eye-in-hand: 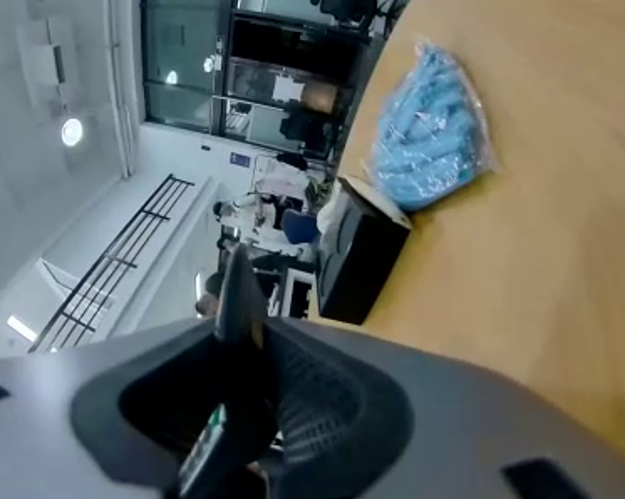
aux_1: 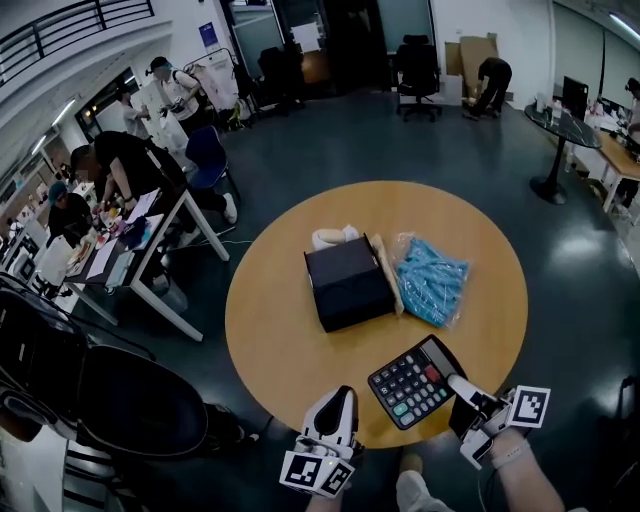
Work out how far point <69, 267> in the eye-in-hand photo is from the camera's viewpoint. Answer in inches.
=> 114 inches
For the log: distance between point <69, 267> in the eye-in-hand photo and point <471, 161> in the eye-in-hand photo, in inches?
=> 188 inches
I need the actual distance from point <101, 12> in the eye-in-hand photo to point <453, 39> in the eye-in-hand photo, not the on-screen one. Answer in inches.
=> 206 inches
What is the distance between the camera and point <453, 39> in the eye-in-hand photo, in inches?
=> 12 inches
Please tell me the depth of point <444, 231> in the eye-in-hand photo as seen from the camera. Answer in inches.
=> 12 inches
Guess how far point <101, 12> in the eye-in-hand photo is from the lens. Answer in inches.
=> 79 inches
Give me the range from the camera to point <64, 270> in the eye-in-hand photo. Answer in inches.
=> 112 inches
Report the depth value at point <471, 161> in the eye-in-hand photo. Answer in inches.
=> 10 inches
